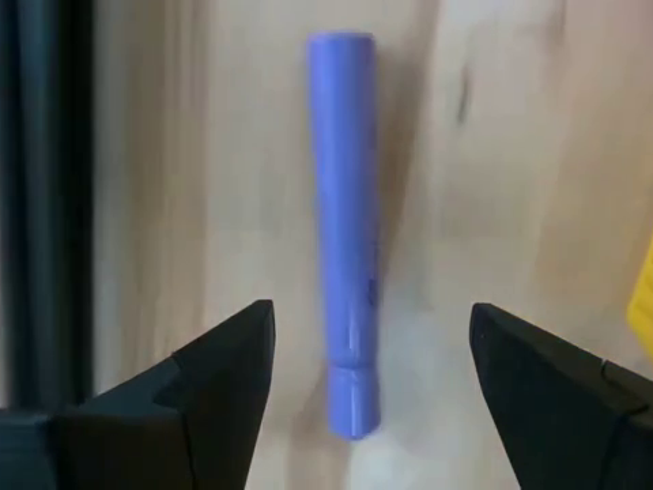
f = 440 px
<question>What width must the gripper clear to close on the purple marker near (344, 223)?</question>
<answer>Approximately 1.6 cm</answer>
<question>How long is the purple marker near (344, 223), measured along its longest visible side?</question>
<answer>Approximately 11.4 cm</answer>
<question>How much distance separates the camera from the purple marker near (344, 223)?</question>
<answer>Approximately 11.8 cm</answer>
